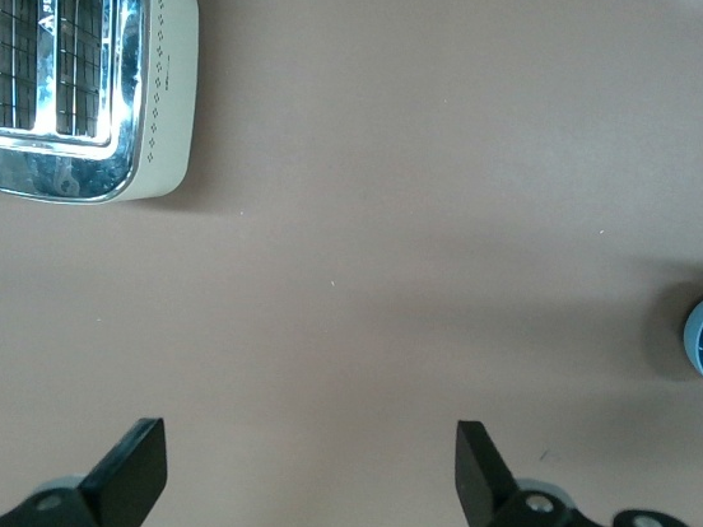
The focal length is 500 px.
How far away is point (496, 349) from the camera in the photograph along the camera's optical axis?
2.095 feet

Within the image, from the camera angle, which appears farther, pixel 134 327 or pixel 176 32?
pixel 134 327

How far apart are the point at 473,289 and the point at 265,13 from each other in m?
0.41

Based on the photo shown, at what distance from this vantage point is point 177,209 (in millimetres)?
595

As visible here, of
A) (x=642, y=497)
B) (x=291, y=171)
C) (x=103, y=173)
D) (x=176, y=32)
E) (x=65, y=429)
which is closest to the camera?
(x=103, y=173)

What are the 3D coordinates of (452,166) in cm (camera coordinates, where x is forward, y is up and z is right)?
(59.8, 11.8, 12.2)

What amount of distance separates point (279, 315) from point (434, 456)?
0.927 feet

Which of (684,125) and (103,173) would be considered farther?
(684,125)

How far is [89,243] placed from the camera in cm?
59.7

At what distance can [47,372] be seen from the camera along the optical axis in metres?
0.62

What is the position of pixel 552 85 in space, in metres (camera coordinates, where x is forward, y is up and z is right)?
(0.587, 0.211, 0.238)

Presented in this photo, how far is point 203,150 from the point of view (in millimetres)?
584

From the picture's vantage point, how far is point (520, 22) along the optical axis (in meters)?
0.57

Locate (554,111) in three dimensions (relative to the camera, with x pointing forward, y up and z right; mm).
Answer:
(592, 182, 243)

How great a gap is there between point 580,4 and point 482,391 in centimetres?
48.3

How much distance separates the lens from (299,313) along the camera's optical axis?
621mm

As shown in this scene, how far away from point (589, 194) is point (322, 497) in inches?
20.61

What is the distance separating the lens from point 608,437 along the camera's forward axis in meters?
0.67

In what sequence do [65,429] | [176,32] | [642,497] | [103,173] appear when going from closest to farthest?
1. [103,173]
2. [176,32]
3. [65,429]
4. [642,497]

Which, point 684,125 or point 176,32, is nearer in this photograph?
point 176,32

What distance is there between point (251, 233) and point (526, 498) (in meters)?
0.53

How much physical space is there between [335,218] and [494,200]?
196 millimetres

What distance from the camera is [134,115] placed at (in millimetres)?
412
